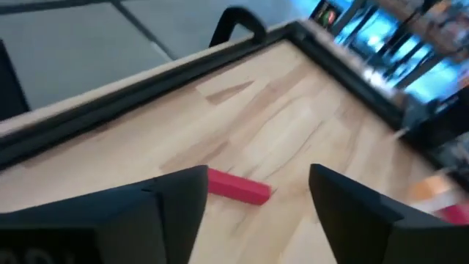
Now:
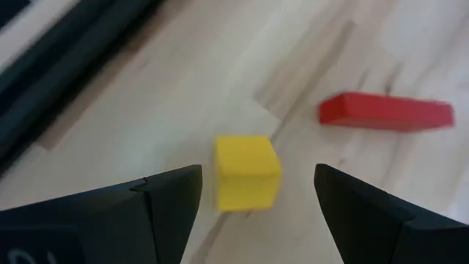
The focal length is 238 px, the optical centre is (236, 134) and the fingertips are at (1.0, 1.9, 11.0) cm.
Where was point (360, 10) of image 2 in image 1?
[235, 136]
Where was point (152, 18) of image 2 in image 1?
[115, 119]
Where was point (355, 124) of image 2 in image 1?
[216, 191]
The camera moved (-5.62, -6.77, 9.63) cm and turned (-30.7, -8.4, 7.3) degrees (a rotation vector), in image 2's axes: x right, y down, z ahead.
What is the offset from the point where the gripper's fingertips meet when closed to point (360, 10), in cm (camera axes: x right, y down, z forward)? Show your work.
Match in image 1: (235, 136)
Lens distortion: small
Without the rotation = (235, 136) rotated by (30.7, 8.4, -7.3) degrees = (265, -8)
Shift in x = 265 - 360 = -95 px
Pixels from centre = 265 - 236 = 29 px
Depth = (focal length * move right - pixels from centre * move ahead) / shift = (238 * (-5.62) - 29 * 9.63) / (-95) = (-1337.56 - 279.27) / (-95) = -1616.83 / (-95) = 17.0 cm
Right of the camera = (x - centre x) * depth / focal length = (360 - 236) * 17.0 / 238 = 8.9 cm
Down from the camera = (y - centre y) * depth / focal length = (10 - 134) * 17.0 / 238 = -8.9 cm
From the fingertips = (right, down, depth) - fingertips = (8.9, -8.9, 17.0) - (1.0, 1.9, 11.0) = (7.9, -10.8, 6.0) cm
Between the fingers? no
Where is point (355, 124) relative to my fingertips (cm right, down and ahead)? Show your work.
Match in image 1: (216, 191)
Lens distortion: small
Without the rotation = (216, 191) rotated by (30.7, 8.4, -7.3) degrees = (251, 60)
Shift in x = 251 - 355 = -104 px
Pixels from centre = 251 - 236 = 15 px
Depth = (focal length * move right - pixels from centre * move ahead) / shift = (238 * (-5.62) - 15 * 9.63) / (-104) = (-1337.56 - 144.45) / (-104) = -1482.01 / (-104) = 14.3 cm
Right of the camera = (x - centre x) * depth / focal length = (355 - 236) * 14.3 / 238 = 7.2 cm
Down from the camera = (y - centre y) * depth / focal length = (124 - 134) * 14.3 / 238 = -0.6 cm
From the fingertips = (right, down, depth) - fingertips = (7.2, -0.6, 14.3) - (1.0, 1.9, 11.0) = (6.2, -2.5, 3.3) cm
Between the fingers? no
